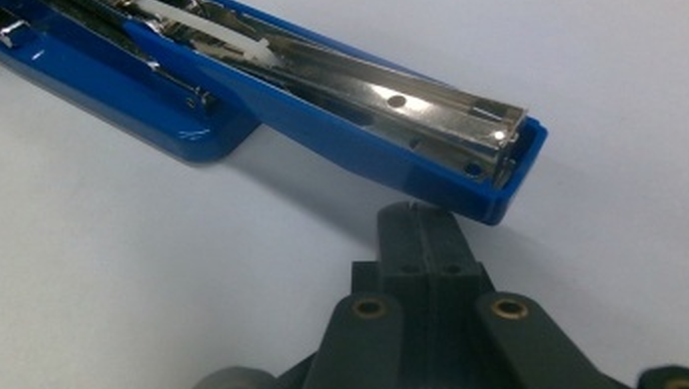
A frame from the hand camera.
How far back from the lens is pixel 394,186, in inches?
4in
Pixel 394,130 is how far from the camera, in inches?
4in
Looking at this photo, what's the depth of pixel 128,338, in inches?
4in
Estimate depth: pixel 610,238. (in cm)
12cm
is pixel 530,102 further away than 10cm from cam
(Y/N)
Y
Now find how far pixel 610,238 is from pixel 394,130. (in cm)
7cm
